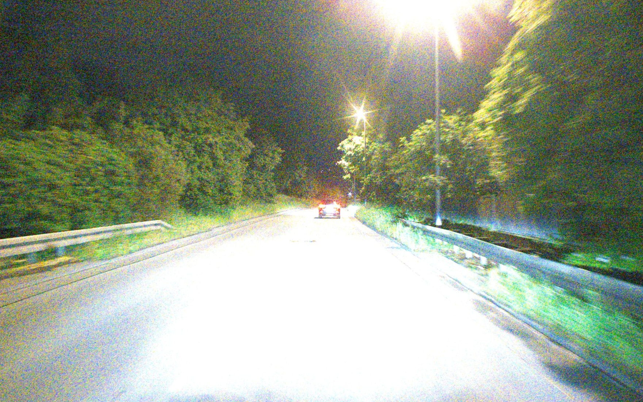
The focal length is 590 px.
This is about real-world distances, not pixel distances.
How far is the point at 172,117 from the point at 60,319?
25675 mm

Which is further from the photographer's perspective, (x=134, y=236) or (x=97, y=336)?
(x=134, y=236)

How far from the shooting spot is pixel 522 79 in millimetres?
7284

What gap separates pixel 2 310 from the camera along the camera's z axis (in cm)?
808

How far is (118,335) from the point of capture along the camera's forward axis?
6611 millimetres

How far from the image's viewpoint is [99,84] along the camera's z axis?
6560 cm

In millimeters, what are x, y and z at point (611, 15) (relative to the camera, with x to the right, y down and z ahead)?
(2867, -1753, 5755)

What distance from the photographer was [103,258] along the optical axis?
1348 cm

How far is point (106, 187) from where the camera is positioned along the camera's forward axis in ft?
50.7

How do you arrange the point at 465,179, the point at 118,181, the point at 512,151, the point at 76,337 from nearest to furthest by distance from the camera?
the point at 76,337 → the point at 512,151 → the point at 118,181 → the point at 465,179

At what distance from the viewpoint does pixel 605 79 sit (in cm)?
576

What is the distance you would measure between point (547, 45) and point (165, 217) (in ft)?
62.9

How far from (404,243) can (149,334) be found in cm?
1305

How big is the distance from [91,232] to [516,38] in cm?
1064

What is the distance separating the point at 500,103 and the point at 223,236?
17.4 m

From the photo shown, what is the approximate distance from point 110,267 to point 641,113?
10.8m

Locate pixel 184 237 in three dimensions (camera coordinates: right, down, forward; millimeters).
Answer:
(-4865, 1244, 21120)

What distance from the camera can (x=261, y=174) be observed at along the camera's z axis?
5320cm

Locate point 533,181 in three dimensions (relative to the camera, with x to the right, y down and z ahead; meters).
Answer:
(2.62, -0.22, 7.21)

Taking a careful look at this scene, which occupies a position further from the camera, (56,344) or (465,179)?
(465,179)

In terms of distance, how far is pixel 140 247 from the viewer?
16062 mm

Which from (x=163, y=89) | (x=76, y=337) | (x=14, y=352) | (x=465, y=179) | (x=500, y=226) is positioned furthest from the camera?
(x=163, y=89)

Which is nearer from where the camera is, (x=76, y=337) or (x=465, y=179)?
(x=76, y=337)
